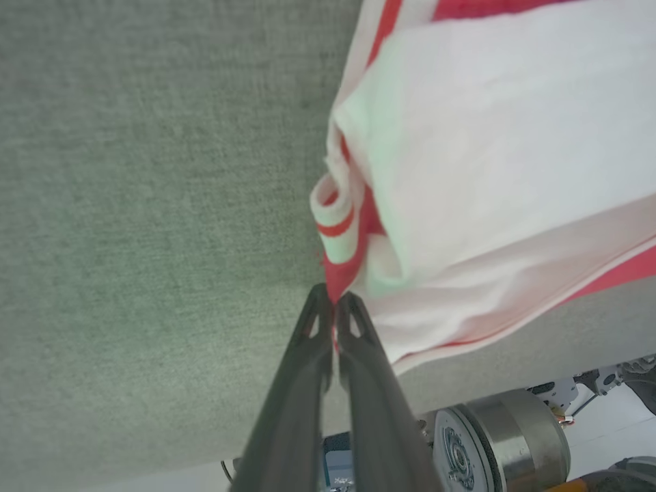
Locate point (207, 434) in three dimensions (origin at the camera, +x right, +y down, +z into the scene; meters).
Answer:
(-0.057, 0.089, 0.161)

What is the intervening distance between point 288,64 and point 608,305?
0.636 ft

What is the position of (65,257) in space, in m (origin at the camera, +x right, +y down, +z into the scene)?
(-0.084, 0.004, 0.108)

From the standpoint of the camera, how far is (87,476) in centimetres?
16.0

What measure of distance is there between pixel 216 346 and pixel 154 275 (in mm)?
38

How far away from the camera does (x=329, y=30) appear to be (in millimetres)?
87

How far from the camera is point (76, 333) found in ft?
0.401

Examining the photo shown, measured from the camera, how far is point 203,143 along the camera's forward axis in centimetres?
9.7

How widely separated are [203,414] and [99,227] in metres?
0.097

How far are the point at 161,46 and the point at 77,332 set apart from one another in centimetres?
10.2

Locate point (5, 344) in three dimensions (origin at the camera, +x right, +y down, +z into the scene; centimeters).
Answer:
(-11.5, 3.5, 12.0)

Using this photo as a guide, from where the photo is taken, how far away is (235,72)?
0.089 metres

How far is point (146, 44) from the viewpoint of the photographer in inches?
3.32

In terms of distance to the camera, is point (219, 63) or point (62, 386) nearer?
point (219, 63)

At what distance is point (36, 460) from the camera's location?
0.150 m

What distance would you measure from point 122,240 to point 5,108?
1.80 inches

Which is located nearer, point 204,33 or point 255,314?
point 204,33

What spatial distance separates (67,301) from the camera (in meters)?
0.116

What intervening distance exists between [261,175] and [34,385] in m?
0.123

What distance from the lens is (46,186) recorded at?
0.097 metres

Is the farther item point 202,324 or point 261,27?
point 202,324
